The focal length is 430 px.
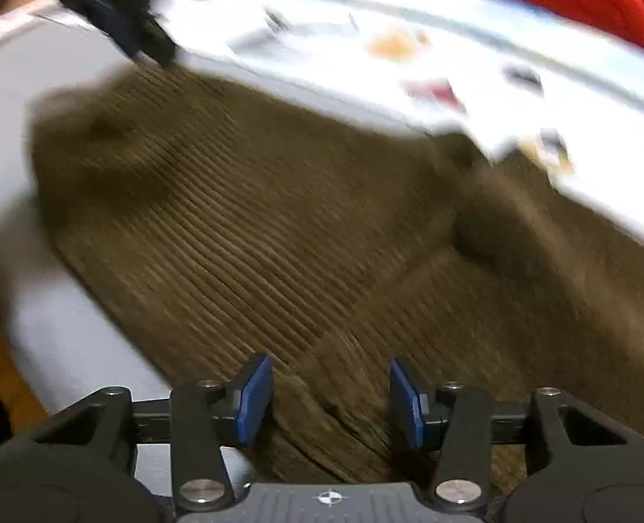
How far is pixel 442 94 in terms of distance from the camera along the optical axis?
1.395 ft

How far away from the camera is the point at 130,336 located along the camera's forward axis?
21.9cm

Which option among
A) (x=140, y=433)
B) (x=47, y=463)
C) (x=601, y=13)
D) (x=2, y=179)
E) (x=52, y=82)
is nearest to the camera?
(x=47, y=463)

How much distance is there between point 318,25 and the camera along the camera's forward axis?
560mm

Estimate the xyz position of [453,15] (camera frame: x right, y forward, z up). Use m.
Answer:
(0.221, 0.624, 0.417)

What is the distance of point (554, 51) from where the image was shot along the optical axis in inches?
21.83

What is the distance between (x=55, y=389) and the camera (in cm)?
19.8

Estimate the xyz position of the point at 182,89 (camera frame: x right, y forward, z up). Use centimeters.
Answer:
(-11.9, 33.4, 14.6)

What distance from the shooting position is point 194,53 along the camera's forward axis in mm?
490

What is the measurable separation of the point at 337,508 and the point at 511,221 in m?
0.20

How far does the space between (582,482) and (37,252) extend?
1.072ft

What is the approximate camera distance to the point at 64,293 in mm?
241

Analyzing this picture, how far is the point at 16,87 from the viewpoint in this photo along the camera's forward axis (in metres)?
0.47

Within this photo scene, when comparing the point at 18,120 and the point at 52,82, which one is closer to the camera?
the point at 18,120

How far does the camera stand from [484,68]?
48.7cm

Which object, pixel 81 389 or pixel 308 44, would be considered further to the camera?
pixel 308 44

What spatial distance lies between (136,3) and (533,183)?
0.26 meters

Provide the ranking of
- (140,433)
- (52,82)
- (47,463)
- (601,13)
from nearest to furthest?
(47,463), (140,433), (52,82), (601,13)

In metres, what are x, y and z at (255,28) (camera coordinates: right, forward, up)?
(-0.097, 0.552, 0.334)

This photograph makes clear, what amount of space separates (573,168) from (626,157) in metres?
0.10

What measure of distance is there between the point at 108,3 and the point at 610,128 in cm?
51.1

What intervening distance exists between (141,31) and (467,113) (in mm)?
319

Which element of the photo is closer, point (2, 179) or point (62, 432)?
point (62, 432)
